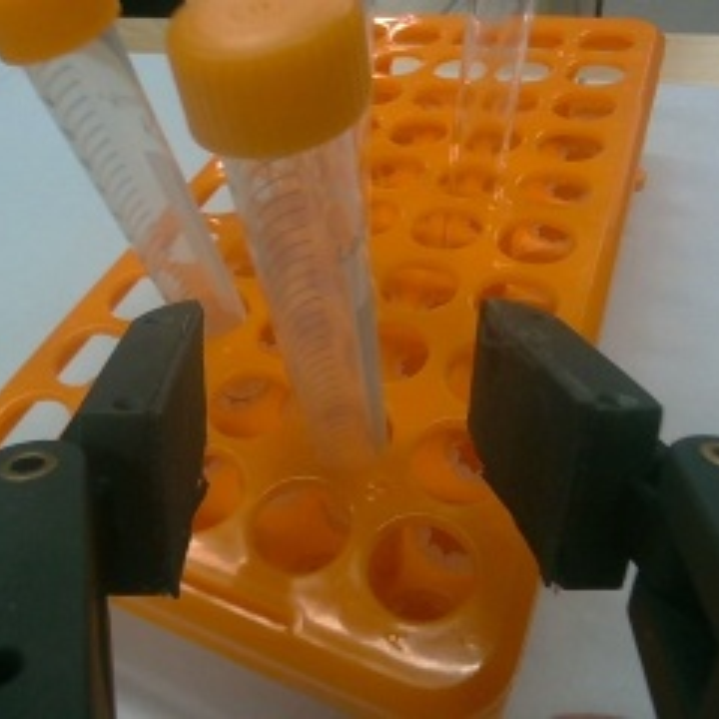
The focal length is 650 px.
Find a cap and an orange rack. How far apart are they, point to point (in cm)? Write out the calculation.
Cap: at (268, 55), depth ~ 6.2 cm
Orange rack: at (360, 573), depth ~ 11.0 cm
Gap across the image ~ 6.7 cm
Depth gap = 11.0 - 6.2 = 4.8 cm
Distance = sqrt(gap across the image**2 + depth gap**2) = sqrt(6.7**2 + 4.8**2) = 8.2 cm
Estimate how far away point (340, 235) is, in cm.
8.5
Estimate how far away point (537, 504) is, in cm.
8.1
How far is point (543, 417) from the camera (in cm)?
7.8
